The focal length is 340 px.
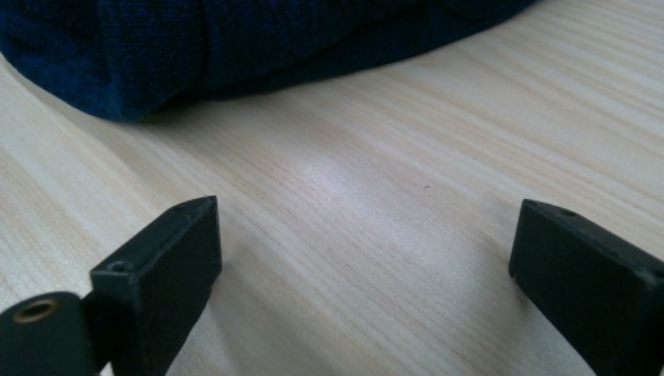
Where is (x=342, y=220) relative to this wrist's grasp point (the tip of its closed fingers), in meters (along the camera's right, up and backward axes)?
(-0.005, -0.004, 0.003)

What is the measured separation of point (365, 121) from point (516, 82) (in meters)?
0.065

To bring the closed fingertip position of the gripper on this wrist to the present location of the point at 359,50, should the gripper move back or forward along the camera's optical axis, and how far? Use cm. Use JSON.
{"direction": "forward", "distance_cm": 2.4}

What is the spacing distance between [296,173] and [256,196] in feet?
0.052

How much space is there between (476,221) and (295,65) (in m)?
0.087

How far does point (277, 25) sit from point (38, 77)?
9.5 centimetres

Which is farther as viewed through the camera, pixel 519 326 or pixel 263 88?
pixel 263 88

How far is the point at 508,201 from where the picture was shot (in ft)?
0.372

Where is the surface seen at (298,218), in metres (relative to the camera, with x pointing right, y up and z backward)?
(-0.011, -0.010, -0.110)

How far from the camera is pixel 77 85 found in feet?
0.408

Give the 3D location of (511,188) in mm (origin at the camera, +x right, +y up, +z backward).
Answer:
(61, 0, -115)

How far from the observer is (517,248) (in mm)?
86

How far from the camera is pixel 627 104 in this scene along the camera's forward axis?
13.3 cm

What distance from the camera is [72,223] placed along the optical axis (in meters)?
0.108

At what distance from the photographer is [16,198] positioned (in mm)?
112

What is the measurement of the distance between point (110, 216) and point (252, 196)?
1.81 inches

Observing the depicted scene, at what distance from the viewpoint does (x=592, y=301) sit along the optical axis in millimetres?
65

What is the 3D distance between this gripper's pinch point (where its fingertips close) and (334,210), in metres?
0.008

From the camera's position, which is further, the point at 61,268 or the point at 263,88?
the point at 263,88

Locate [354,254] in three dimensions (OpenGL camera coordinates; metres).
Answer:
(0.007, -0.021, -0.105)

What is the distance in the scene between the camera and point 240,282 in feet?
0.330

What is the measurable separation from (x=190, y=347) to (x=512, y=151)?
0.401 feet

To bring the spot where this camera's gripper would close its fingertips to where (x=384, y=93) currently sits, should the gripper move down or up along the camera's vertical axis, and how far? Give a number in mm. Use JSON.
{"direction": "up", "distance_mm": 44}

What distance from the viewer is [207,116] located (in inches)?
5.07

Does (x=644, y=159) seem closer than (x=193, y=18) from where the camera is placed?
No
